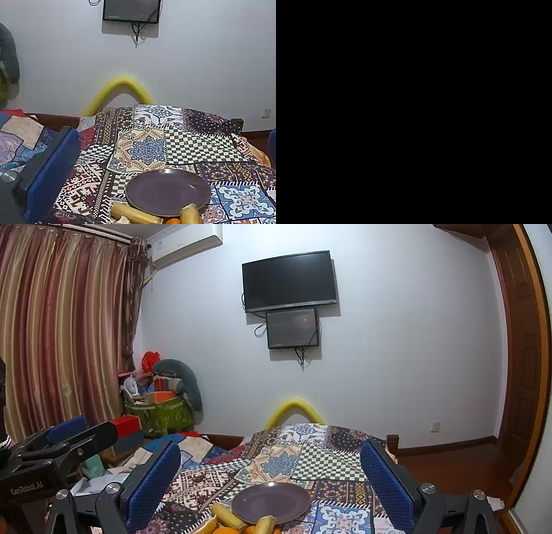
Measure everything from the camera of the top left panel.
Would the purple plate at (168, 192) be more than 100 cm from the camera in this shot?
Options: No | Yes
No
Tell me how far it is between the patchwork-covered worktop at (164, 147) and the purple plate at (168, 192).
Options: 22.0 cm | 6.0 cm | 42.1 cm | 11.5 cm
22.0 cm
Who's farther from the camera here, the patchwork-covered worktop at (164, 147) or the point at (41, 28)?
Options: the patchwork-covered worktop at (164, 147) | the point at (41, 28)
the point at (41, 28)
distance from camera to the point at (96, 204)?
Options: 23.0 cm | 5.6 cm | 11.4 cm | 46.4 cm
46.4 cm
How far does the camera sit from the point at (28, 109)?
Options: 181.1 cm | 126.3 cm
181.1 cm
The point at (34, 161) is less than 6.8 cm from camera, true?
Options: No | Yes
No
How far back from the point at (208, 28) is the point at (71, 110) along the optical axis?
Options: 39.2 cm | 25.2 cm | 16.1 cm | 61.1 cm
25.2 cm
